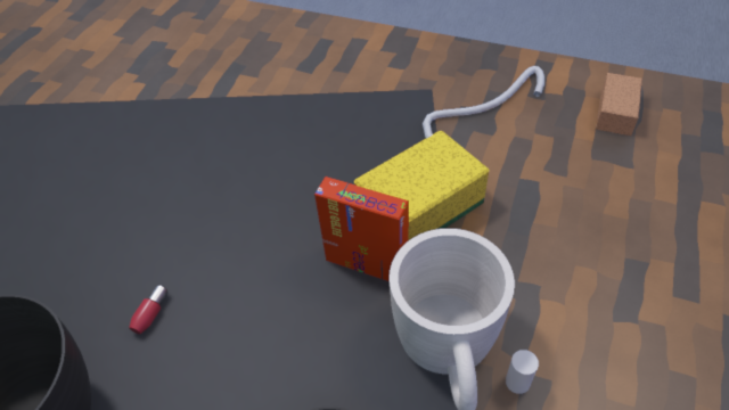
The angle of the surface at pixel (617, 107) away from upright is 88 deg.
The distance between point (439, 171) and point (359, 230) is 0.085 m.
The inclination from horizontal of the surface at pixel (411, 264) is 88 deg.
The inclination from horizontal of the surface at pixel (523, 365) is 1 deg.
